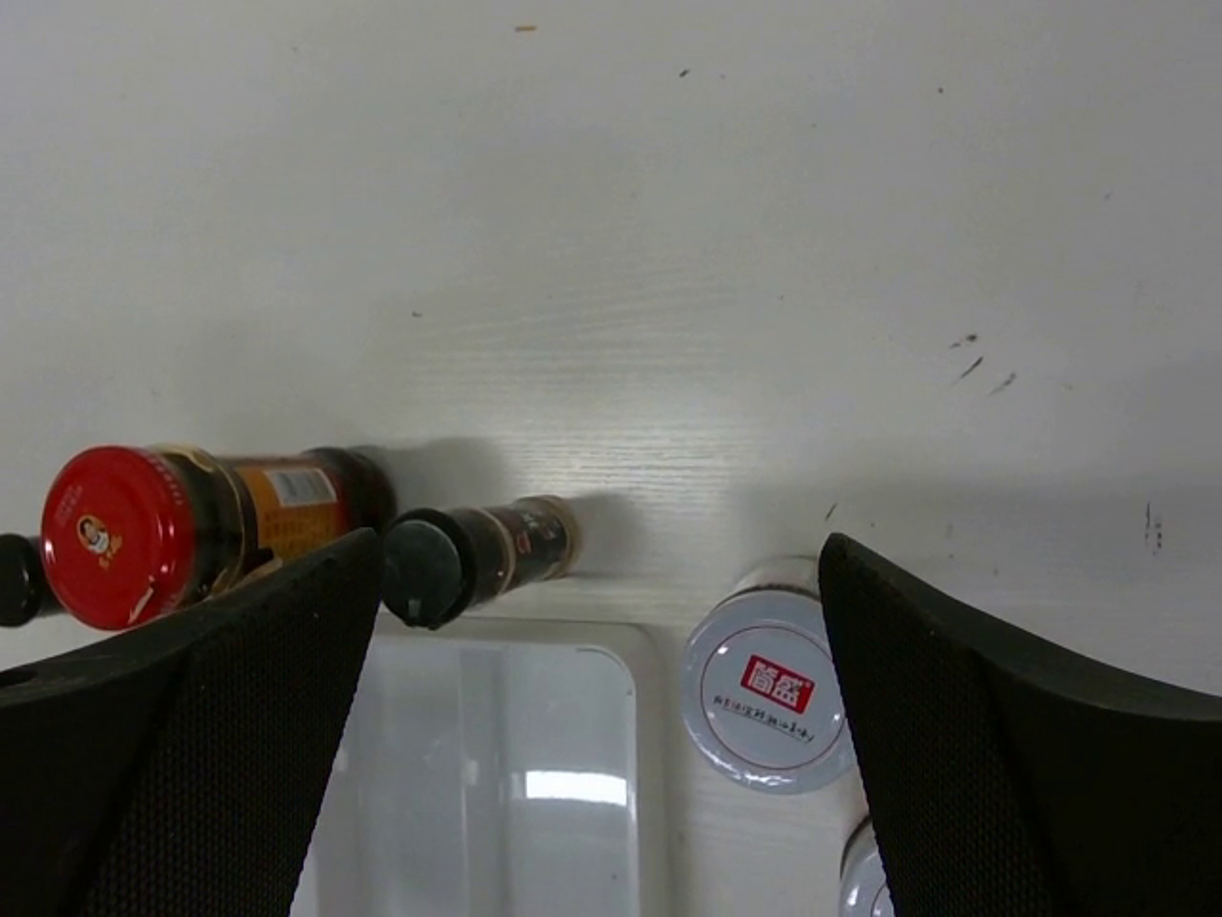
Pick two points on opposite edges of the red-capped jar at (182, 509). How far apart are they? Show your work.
Physical size ≈ 12.6 cm
Endpoints: (44, 564), (337, 449)
Size in the image = sqrt((337 - 44)^2 + (564 - 449)^2) = 315 px
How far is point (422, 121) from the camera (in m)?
0.376
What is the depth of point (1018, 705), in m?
0.072
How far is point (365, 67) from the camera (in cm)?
38.6
